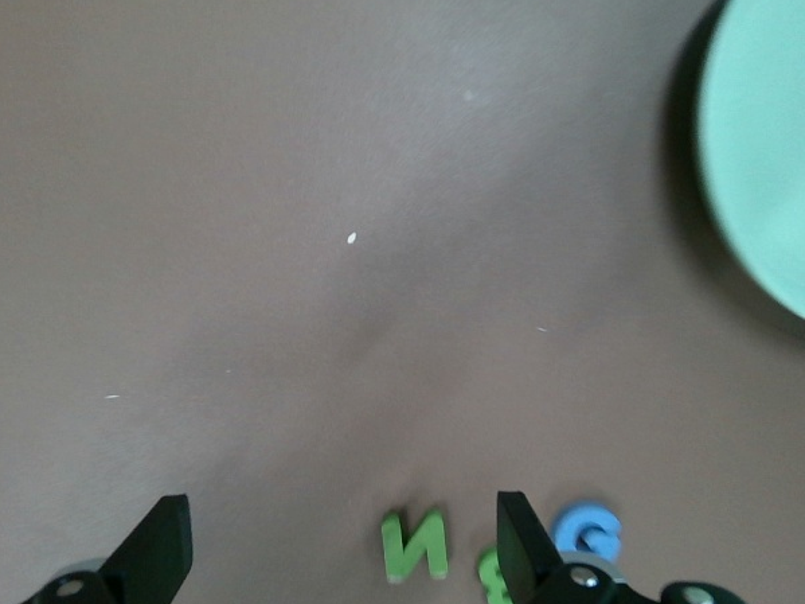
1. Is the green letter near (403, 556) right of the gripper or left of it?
right
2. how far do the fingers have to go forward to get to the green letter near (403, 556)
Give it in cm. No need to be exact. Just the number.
8
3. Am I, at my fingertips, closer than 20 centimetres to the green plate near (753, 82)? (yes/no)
No.
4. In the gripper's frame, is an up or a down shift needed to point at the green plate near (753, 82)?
up
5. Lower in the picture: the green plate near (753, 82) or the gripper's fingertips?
The gripper's fingertips.
